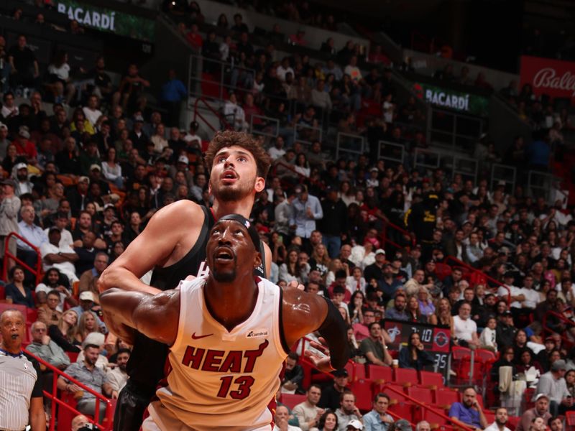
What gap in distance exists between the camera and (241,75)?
68.8 ft

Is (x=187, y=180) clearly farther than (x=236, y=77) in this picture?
No

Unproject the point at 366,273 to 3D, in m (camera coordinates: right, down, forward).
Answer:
(1.29, 0.95, 16.03)

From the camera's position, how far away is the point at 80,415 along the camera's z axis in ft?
30.9

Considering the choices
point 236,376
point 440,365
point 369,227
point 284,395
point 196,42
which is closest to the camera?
point 236,376

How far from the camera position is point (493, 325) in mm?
15812

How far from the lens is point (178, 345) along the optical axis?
11.6ft

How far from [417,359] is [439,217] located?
542cm

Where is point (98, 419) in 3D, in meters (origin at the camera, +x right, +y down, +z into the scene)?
(-1.91, 2.06, 9.85)

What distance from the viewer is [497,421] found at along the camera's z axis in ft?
43.1

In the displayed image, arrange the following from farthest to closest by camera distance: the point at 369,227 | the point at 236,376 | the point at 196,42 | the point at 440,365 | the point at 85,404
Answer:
1. the point at 196,42
2. the point at 369,227
3. the point at 440,365
4. the point at 85,404
5. the point at 236,376

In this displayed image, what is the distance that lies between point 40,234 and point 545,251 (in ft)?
34.1

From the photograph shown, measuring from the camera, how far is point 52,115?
16.0m

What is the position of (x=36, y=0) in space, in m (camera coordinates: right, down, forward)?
(-4.90, -4.20, 19.03)

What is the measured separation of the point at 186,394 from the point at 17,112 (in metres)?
12.6

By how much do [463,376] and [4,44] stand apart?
31.4 ft

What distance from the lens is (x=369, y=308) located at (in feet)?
46.8

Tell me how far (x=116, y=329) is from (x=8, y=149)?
1087cm

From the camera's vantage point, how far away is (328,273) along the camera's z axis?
15.2 m

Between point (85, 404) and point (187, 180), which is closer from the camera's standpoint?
point (85, 404)

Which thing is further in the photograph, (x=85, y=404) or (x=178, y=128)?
(x=178, y=128)

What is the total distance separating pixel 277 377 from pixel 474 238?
1538 cm

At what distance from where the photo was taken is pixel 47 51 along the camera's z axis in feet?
60.5
